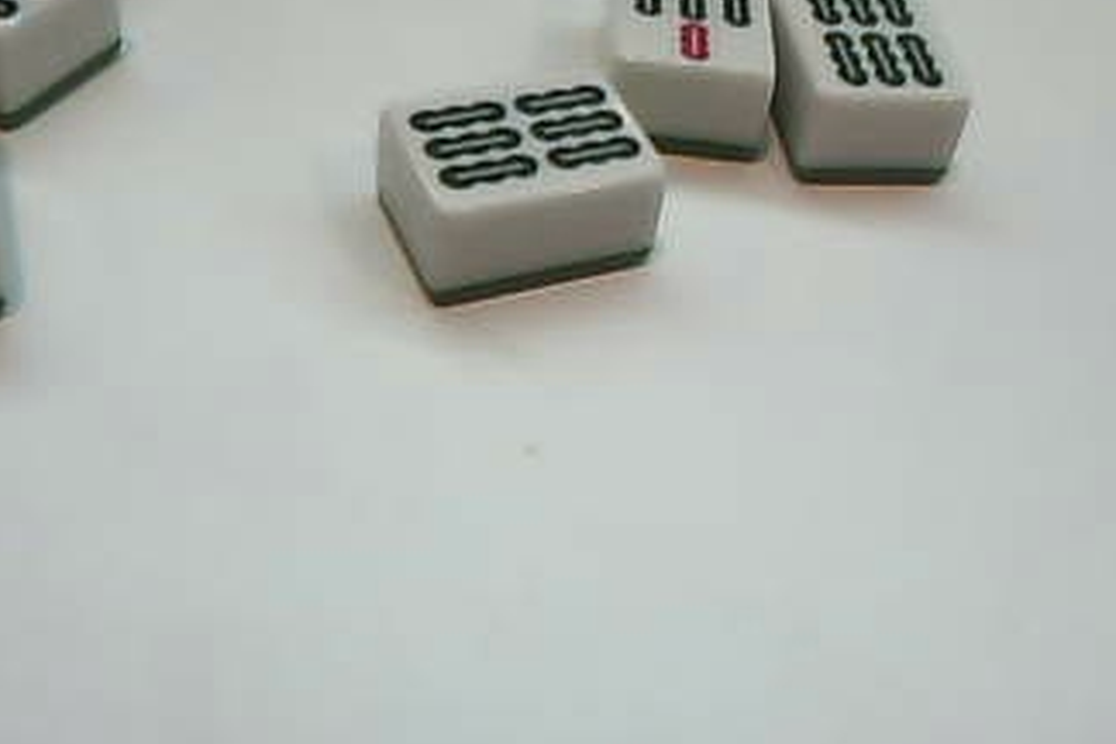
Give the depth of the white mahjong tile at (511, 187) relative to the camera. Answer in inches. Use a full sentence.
The white mahjong tile at (511, 187) lies at roughly 10.5 in from the camera.
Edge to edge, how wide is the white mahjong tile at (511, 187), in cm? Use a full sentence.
A grasp on the white mahjong tile at (511, 187) requires a jaw opening of about 4.9 cm.
